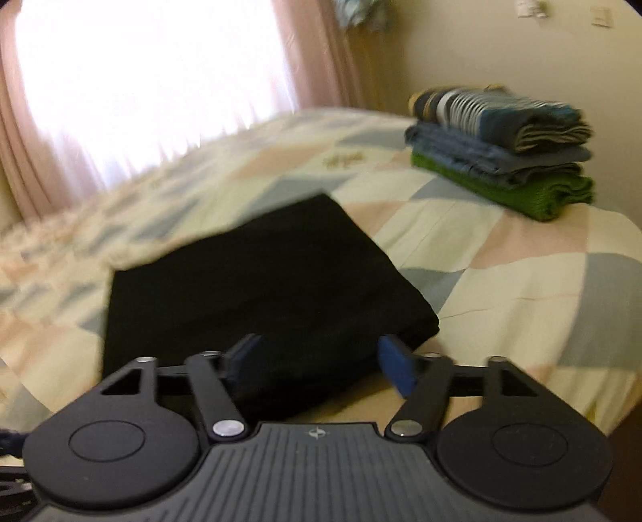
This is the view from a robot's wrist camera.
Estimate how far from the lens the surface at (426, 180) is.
Around 422 mm.
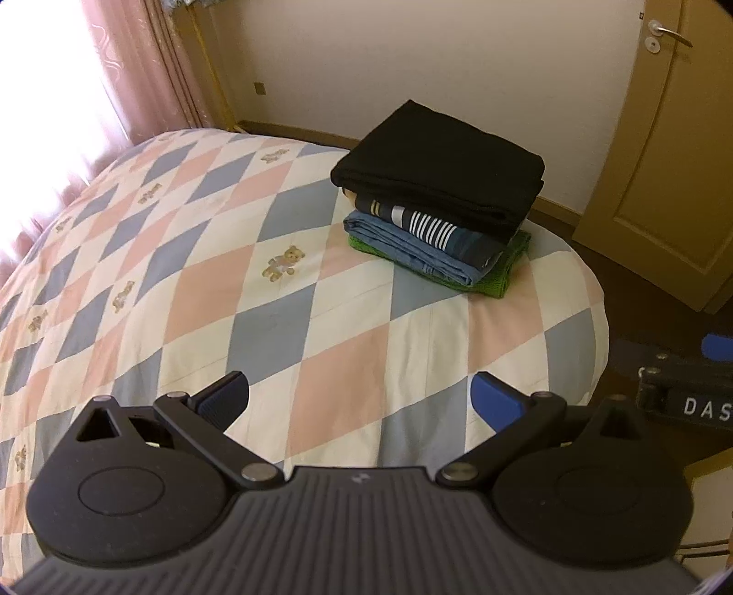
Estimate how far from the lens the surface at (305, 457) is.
Around 391 mm.
